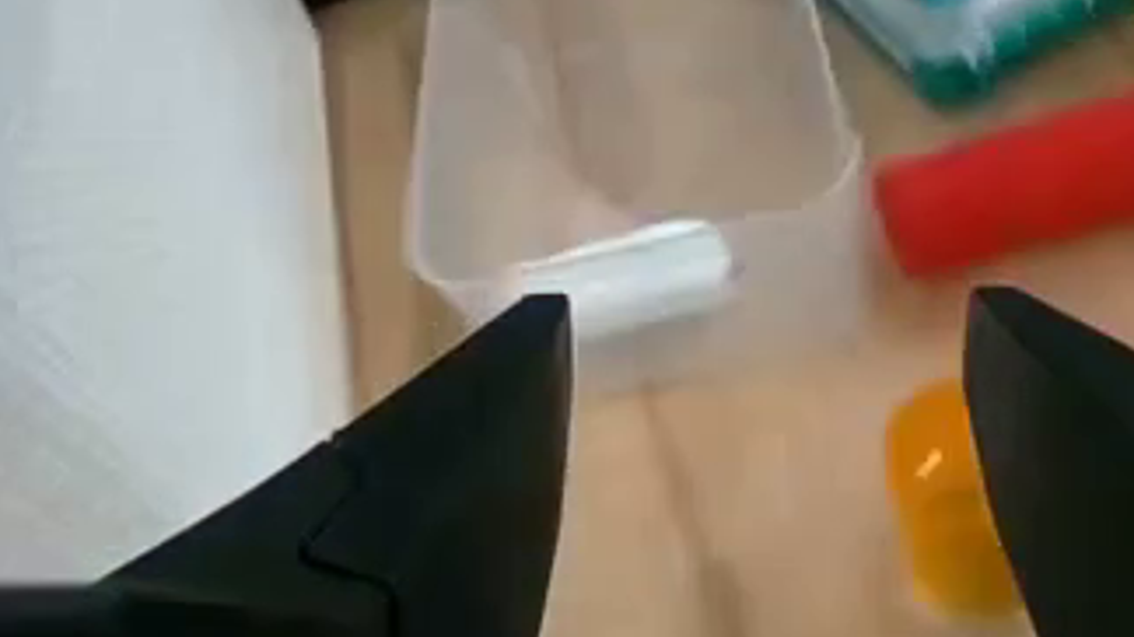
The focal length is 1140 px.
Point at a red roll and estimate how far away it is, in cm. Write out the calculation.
Pixel: (1097, 166)
Edge pixels: (1029, 119), (1062, 240)
Apparent size = √((1062 − 1029)² + (240 − 119)²) = 125 px
True size ≈ 4.1 cm
Depth = focal length × true size / apparent size = 1140 × 4.1 / 125 = 37.4 cm
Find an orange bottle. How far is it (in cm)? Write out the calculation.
Pixel: (957, 565)
Edge pixels: (913, 396), (972, 616)
Apparent size = √((972 − 913)² + (616 − 396)²) = 228 px
True size ≈ 6.0 cm
Depth = focal length × true size / apparent size = 1140 × 6.0 / 228 = 30.0 cm
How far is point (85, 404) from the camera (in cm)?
22.3
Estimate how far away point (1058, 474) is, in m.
0.09
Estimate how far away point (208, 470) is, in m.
0.26
